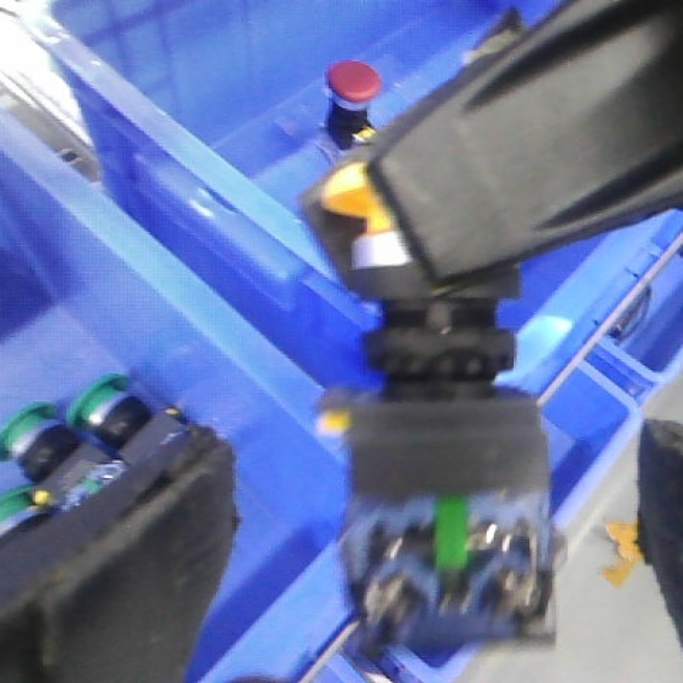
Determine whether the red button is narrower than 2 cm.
no
